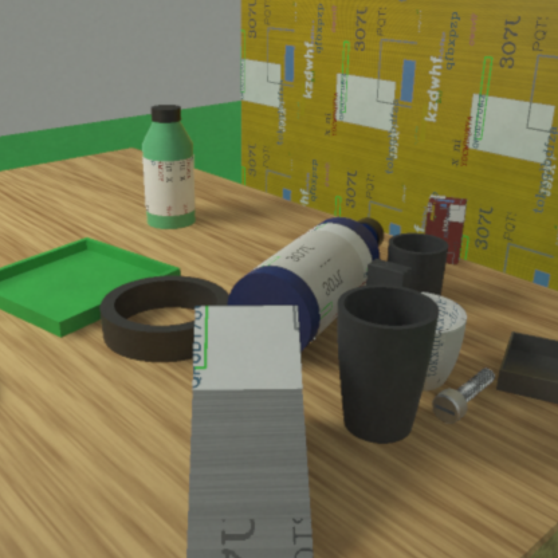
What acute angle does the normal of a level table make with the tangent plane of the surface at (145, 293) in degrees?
0
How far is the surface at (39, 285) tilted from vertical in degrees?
90
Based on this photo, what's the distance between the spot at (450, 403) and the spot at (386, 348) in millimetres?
73
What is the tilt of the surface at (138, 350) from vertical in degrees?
0
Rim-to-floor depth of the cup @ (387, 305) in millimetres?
74
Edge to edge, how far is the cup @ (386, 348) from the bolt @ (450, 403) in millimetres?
12
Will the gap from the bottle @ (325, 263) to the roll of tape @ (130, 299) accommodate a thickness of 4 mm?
yes
